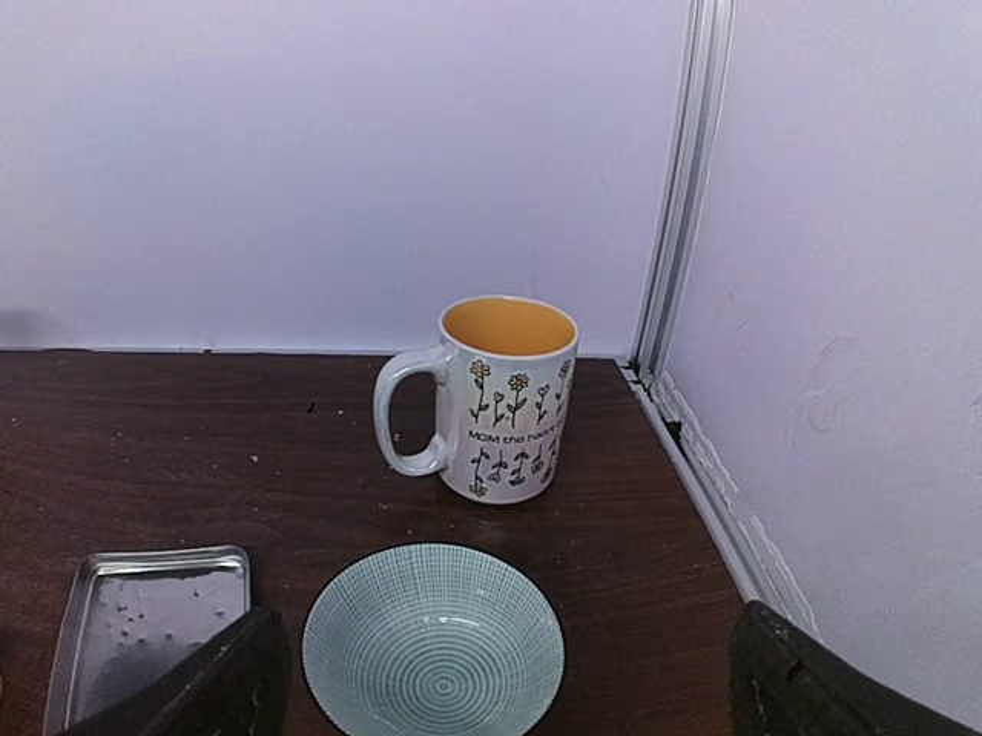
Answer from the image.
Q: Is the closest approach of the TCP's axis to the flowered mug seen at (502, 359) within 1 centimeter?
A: no
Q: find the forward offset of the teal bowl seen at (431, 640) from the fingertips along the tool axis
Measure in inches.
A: ~3.8 inches
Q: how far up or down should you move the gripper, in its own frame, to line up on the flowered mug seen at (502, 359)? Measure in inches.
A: down: 0.9 inches
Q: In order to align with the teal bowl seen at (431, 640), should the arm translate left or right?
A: left
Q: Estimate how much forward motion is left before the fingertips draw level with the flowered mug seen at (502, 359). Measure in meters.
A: ~0.197 meters
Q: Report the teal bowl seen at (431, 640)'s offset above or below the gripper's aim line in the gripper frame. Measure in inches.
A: down: 5.2 inches
